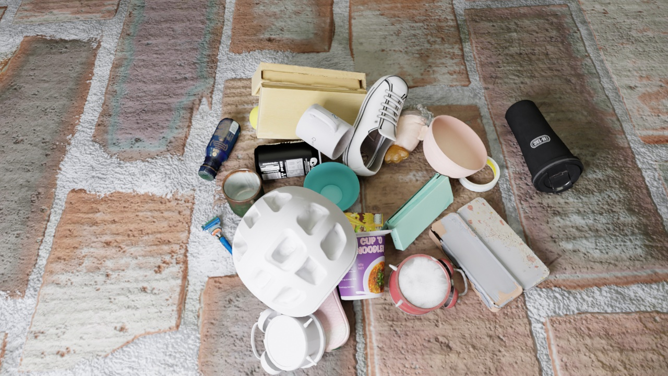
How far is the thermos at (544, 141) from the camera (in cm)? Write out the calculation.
Edges: (507, 109), (570, 188)
Actual span parallel to the image plane ≈ 22.8 cm
Span in the image = sqrt((570 - 507)^2 + (188 - 109)^2) = 101 px
Focal length ≈ 480 px
Distance from the camera = focal length * actual span / span in the image = 480 * 22.8 / 101 = 108.4 cm
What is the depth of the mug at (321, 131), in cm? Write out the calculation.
Edges: (301, 116), (347, 146)
Actual span parallel to the image plane ≈ 11.7 cm
Span in the image = sqrt((347 - 301)^2 + (146 - 116)^2) = 55 px
Distance from the camera = focal length * actual span / span in the image = 480 * 11.7 / 55 = 102.1 cm
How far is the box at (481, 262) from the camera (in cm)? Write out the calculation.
Edges: (451, 212), (518, 295)
Actual span parallel to the image plane ≈ 22.1 cm
Span in the image = sqrt((518 - 451)^2 + (295 - 212)^2) = 107 px
Distance from the camera = focal length * actual span / span in the image = 480 * 22.1 / 107 = 99.1 cm
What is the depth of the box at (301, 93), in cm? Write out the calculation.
Edges: (251, 87), (367, 92)
Actual span parallel to the image plane ≈ 26.9 cm
Span in the image = sqrt((367 - 251)^2 + (92 - 87)^2) = 116 px
Distance from the camera = focal length * actual span / span in the image = 480 * 26.9 / 116 = 111.3 cm
